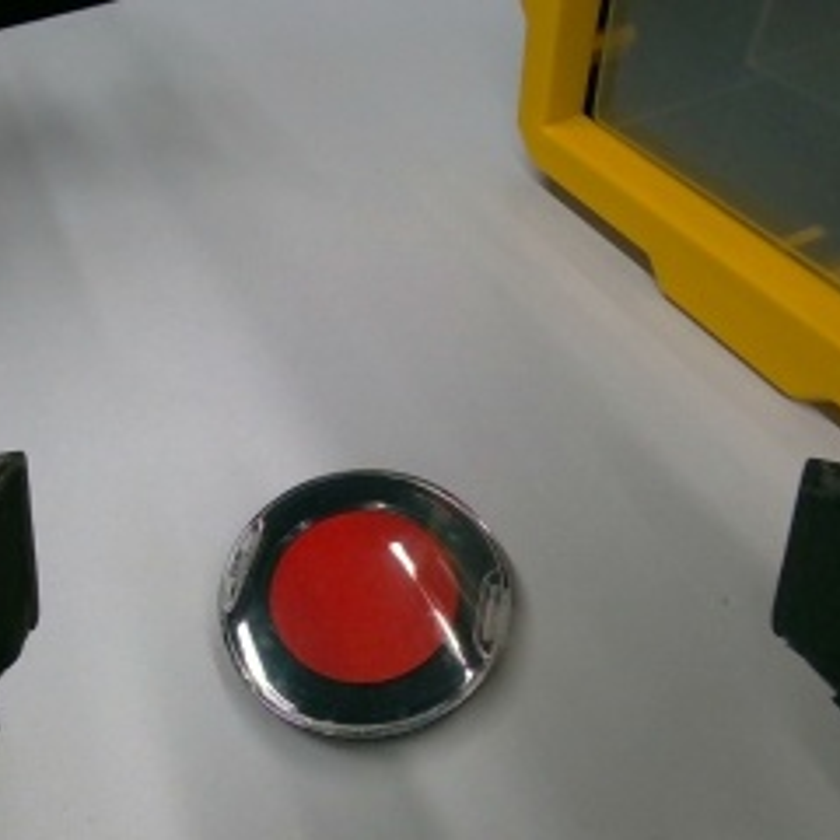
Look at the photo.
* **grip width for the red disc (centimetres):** 3.9
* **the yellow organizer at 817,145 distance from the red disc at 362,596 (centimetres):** 15.1
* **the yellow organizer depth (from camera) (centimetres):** 17.9
